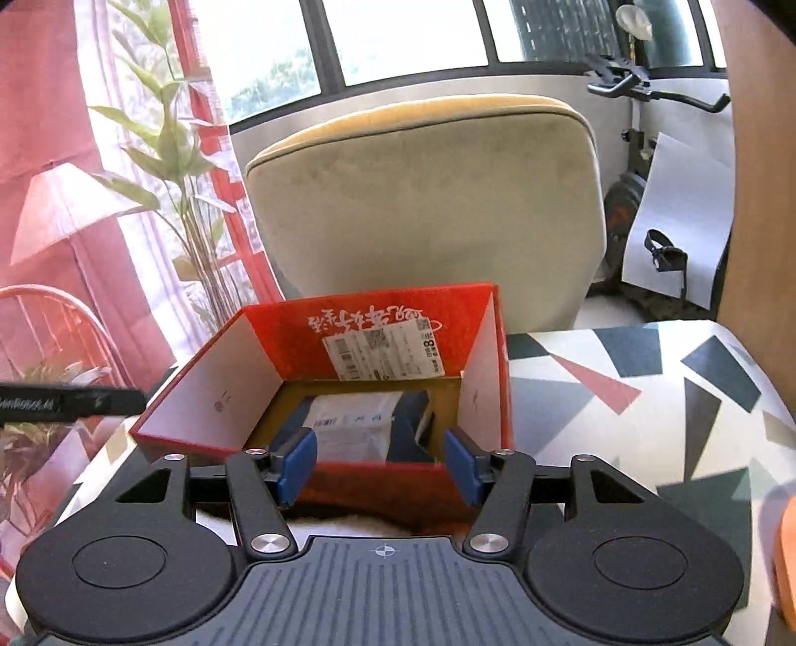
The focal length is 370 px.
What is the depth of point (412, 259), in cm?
43.4
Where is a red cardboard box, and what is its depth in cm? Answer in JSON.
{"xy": [408, 477], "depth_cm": 19.5}
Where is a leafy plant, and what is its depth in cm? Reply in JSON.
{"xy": [164, 129], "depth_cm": 57.2}
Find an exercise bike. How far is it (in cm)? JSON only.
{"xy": [647, 90], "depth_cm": 77.0}
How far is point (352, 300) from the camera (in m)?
0.40
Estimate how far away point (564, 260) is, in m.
0.43
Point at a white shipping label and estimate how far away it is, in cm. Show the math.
Location: (383, 356)
Edges: (333, 365), (437, 345)
Apparent size = sqrt((437 - 333)**2 + (365 - 345)**2) = 106 px
Real size ~ 12.9 cm
Depth = focal length * real size / apparent size = 370 * 12.9 / 106 = 45.0 cm
